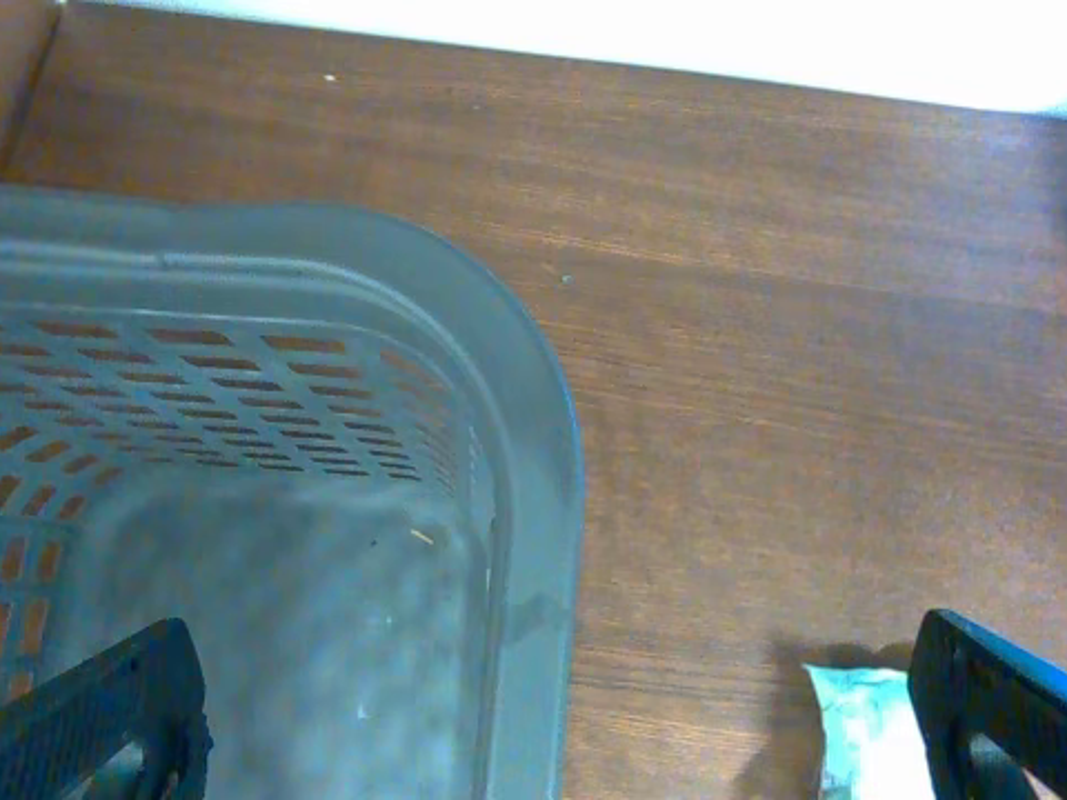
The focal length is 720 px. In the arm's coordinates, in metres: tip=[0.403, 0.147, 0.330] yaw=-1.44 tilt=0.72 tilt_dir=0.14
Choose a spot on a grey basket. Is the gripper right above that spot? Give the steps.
Grey basket: at (214, 421)
Going straight down, the gripper lands at: (556, 635)
Offset right in the picture ~ -0.155 m
Offset up in the picture ~ 0.082 m
Picture right, in the arm's axes = (cos(yaw), sin(yaw)) = (cos(-1.44), sin(-1.44)) = (0.130, -0.991)
Picture up, in the arm's axes = (-sin(yaw), cos(yaw)) = (0.991, 0.130)
Move = offset right * picture right + offset up * picture up = -0.155 * (0.130, -0.991) + 0.082 * (0.991, 0.130) = (0.061, 0.164) m
New position = tip + move = (0.403, 0.147) + (0.061, 0.164) = (0.464, 0.311) m
Length of the move = sqrt(0.061**2 + 0.164**2) = 0.175 m
Lined up (within 0.02 m)? 0.175 >= 0.02, so no
